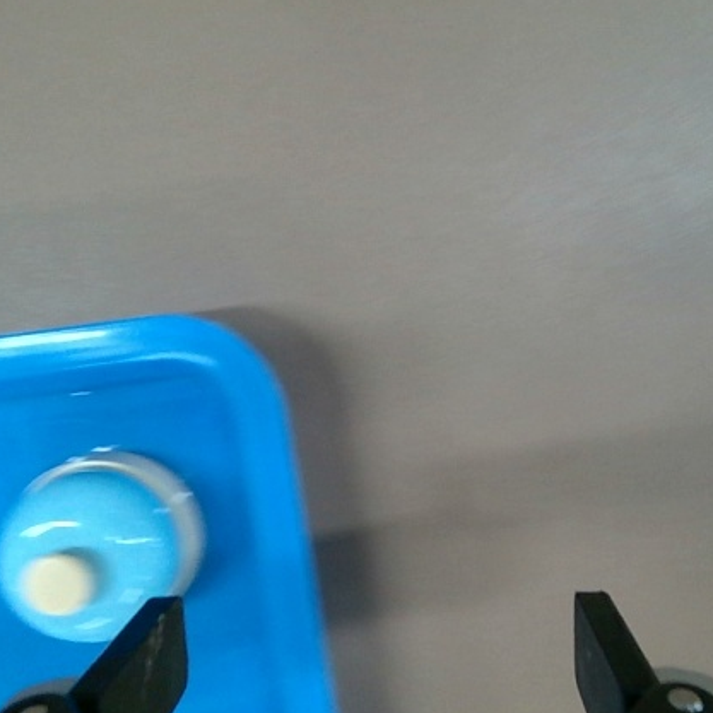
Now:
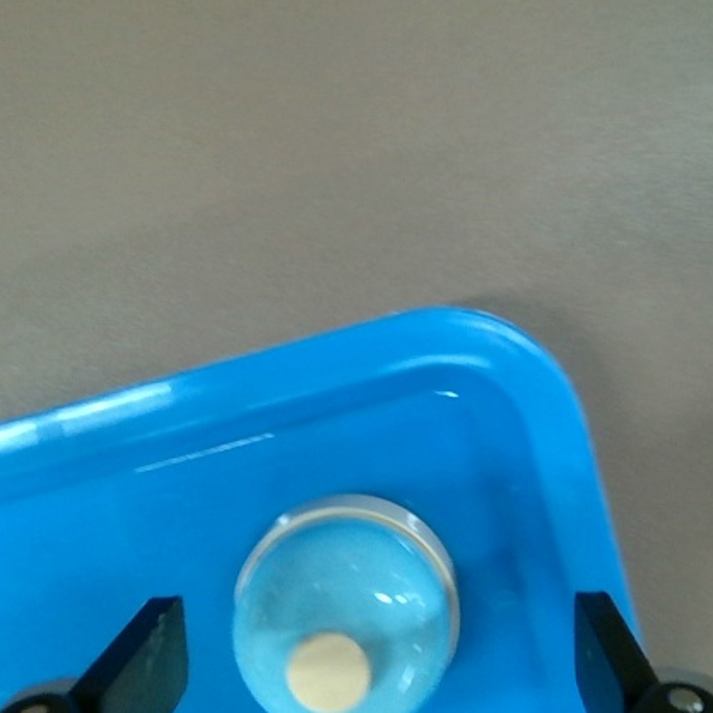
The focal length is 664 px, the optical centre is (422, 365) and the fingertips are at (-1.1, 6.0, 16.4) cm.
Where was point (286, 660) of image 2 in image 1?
[28, 568]
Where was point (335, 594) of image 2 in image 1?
[81, 527]
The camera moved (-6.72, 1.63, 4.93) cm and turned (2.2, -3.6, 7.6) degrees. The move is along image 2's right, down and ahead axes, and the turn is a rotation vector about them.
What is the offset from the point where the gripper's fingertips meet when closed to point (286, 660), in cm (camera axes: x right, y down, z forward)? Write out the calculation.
In image 1: (28, 568)
Lens distortion: small
Corrected for the turn = (28, 568) rotated by (-2.2, 3.6, -7.6) degrees = (108, 636)
Disparity in x = 108 − 286 = -178 px
Pixels from centre = 108 − 422 = -314 px
Depth = (focal length × move right − pixels from centre × move ahead) / disparity = (664 × (-6.72) − (-314) × 4.93) / (-178) = (-4462.08 − (-1548.02)) / (-178) = -2914.06 / (-178) = 16.4 cm
Right of the camera = (x − centre x) × depth / focal length = (286 − 422) × 16.4 / 664 = -3.4 cm
Down from the camera = (y − centre y) × depth / focal length = (660 − 365) × 16.4 / 664 = 7.3 cm
Offset = (right, down, depth) − fingertips = (-3.4, 7.3, 16.4) − (-1.1, 6.0, 16.4) = (-2.3, 1.3, 0.0) cm
Between the fingers? maybe
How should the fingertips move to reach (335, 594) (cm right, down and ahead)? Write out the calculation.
In image 1: (81, 527)
Lens distortion: small
Corrected for the turn = (81, 527) rotated by (-2.2, 3.6, -7.6) degrees = (154, 590)
Disparity in x = 154 − 335 = -181 px
Pixels from centre = 154 − 422 = -268 px
Depth = (focal length × move right − pixels from centre × move ahead) / disparity = (664 × (-6.72) − (-268) × 4.93) / (-181) = (-4462.08 − (-1321.24)) / (-181) = -3140.84 / (-181) = 17.4 cm
Right of the camera = (x − centre x) × depth / focal length = (335 − 422) × 17.4 / 664 = -2.3 cm
Down from the camera = (y − centre y) × depth / focal length = (594 − 365) × 17.4 / 664 = 6.0 cm
Offset = (right, down, depth) − fingertips = (-2.3, 6.0, 17.4) − (-1.1, 6.0, 16.4) = (-1.2, 0.0, 1.0) cm
Between the fingers? maybe
